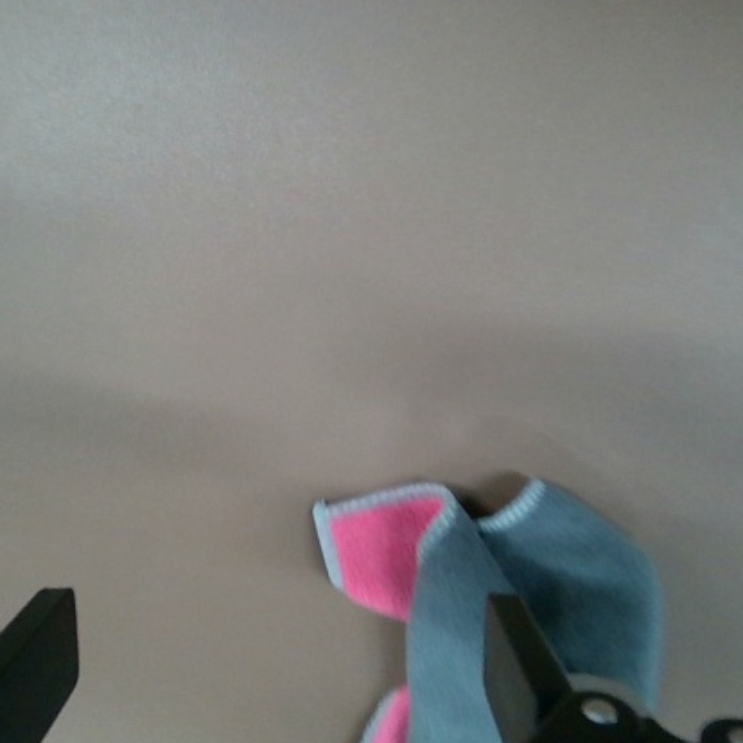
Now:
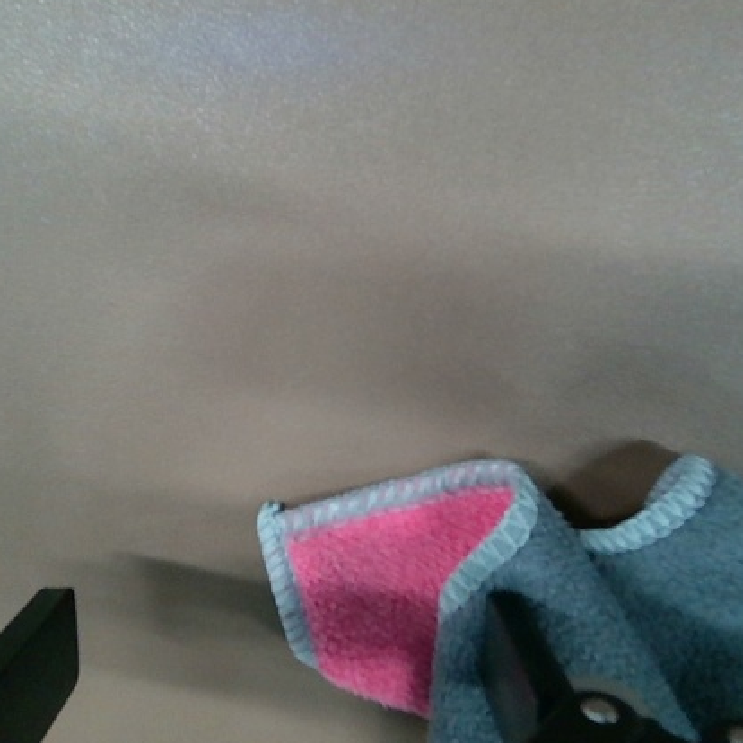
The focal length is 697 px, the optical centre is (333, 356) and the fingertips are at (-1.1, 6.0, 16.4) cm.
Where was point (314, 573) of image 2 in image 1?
[343, 540]
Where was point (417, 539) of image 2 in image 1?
[397, 523]
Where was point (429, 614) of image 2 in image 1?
[403, 561]
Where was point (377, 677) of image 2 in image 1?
[376, 597]
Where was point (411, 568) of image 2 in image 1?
[395, 539]
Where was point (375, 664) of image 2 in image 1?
[375, 590]
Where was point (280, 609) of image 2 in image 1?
[325, 559]
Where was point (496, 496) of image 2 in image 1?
[436, 502]
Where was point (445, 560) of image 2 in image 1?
[412, 537]
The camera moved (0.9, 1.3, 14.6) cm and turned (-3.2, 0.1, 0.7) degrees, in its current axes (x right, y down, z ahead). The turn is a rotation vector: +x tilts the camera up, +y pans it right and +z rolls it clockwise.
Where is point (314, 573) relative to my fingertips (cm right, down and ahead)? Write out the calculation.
In image 1: (343, 540)
Lens distortion: small
Corrected for the turn = (343, 540) rotated by (3.2, -0.1, -0.7) degrees = (344, 499)
Disparity in y = 499 - 573 = -74 px
Pixels from centre = 499 - 356 = 143 px
Depth = (focal length * move down - pixels from centre * move ahead) / disparity = (697 * 1.3 - 143 * 14.6) / (-74) = (906.1 - 2087.8) / (-74) = -1181.7 / (-74) = 16.0 cm
Right of the camera = (x - centre x) * depth / focal length = (314 - 333) * 16.0 / 697 = -0.4 cm
Down from the camera = (y - centre y) * depth / focal length = (573 - 356) * 16.0 / 697 = 5.0 cm
Offset = (right, down, depth) - fingertips = (-0.4, 5.0, 16.0) - (-1.1, 6.0, 16.4) = (0.7, -1.0, -0.4) cm
Is that point where the fingertips would close? maybe
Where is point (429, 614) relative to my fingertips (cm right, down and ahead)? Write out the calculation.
In image 1: (403, 561)
Lens distortion: small
Corrected for the turn = (403, 561) rotated by (3.2, -0.1, -0.7) degrees = (403, 518)
Disparity in y = 518 - 614 = -96 px
Pixels from centre = 518 - 356 = 162 px
Depth = (focal length * move down - pixels from centre * move ahead) / disparity = (697 * 1.3 - 162 * 14.6) / (-96) = (906.1 - 2365.2) / (-96) = -1459.1 / (-96) = 15.2 cm
Right of the camera = (x - centre x) * depth / focal length = (429 - 333) * 15.2 / 697 = 2.1 cm
Down from the camera = (y - centre y) * depth / focal length = (614 - 356) * 15.2 / 697 = 5.6 cm
Offset = (right, down, depth) - fingertips = (2.1, 5.6, 15.2) - (-1.1, 6.0, 16.4) = (3.2, -0.4, -1.2) cm
Is that point where the fingertips would close? maybe
